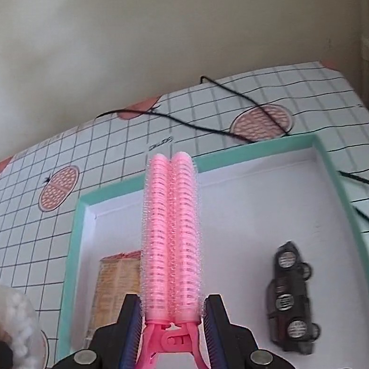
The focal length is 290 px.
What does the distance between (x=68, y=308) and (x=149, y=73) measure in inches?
14.40

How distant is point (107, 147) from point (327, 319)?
0.314 meters

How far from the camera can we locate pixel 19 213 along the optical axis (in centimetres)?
35.6

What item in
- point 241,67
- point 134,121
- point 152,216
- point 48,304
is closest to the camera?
point 152,216

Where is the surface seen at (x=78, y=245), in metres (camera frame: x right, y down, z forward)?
(-0.098, 0.055, 0.250)

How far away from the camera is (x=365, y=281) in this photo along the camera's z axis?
156 mm

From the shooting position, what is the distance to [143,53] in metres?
0.413

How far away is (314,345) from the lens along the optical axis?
0.156 m

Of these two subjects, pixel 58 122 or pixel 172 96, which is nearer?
pixel 172 96

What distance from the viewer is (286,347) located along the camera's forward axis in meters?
0.140

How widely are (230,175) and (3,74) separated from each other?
0.431 m

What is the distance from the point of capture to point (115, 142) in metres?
0.366

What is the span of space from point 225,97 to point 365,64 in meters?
0.251

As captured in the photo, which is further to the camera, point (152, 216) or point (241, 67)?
point (241, 67)

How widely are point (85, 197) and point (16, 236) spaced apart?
5.65 inches

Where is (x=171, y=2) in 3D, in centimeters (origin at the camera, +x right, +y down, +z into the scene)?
(-1.4, -25.8, 35.0)

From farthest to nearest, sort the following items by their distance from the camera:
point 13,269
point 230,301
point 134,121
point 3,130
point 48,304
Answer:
point 3,130, point 134,121, point 13,269, point 48,304, point 230,301

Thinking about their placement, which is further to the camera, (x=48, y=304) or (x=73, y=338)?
(x=48, y=304)

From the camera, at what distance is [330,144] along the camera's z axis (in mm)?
254

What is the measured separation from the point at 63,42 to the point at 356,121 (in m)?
0.411

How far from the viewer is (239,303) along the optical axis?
0.191 metres

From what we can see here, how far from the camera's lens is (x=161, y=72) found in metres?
0.439

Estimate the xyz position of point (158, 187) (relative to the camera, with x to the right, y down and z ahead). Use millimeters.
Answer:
(-12, 1, 134)
